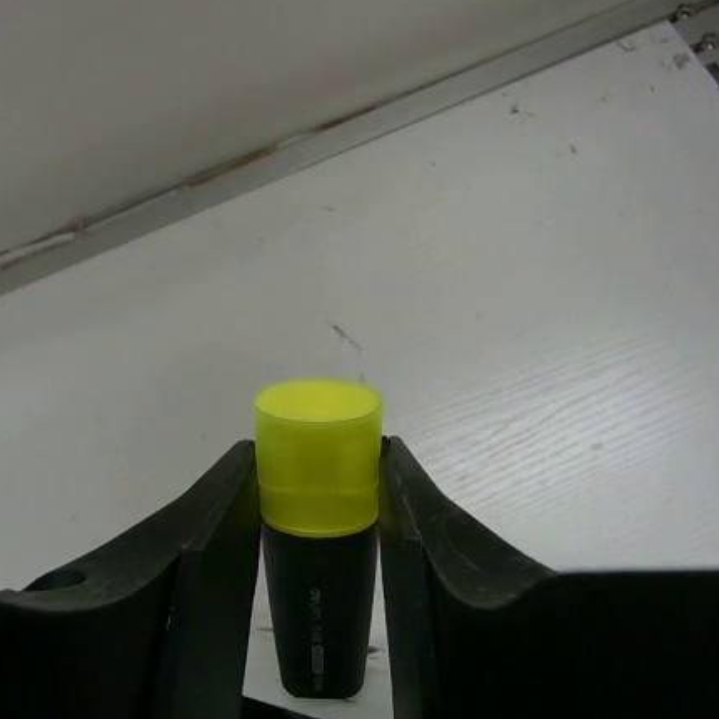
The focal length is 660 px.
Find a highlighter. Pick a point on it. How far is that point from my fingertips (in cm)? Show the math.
Where the fingertips would meet: at (322, 454), depth ~ 14.9 cm
Highlighter: at (317, 429), depth ~ 13.2 cm
Ahead = object depth - fingertip depth = 13.2 - 14.9 = -1.7 cm
Right of the fingertips ~ 0.0 cm
Down from the fingertips ~ -0.7 cm
Total distance = sqrt(ahead**2 + right**2 + down**2) = sqrt((-1.7)**2 + 0.0**2 + (-0.7)**2) = 1.8 cm
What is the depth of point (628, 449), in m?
0.323
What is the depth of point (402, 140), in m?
0.411
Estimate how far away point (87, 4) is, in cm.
32.2
